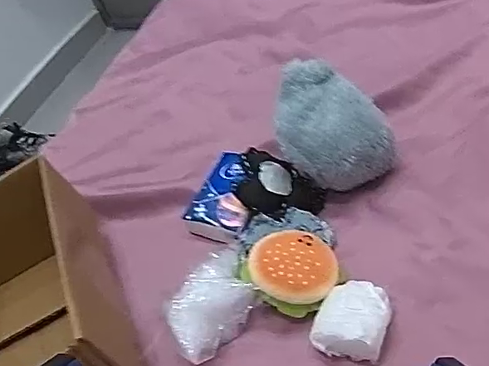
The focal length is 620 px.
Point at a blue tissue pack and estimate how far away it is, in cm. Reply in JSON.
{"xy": [217, 216], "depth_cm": 46.6}
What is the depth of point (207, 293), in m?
0.397
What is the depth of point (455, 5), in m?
0.545
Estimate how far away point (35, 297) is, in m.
0.500
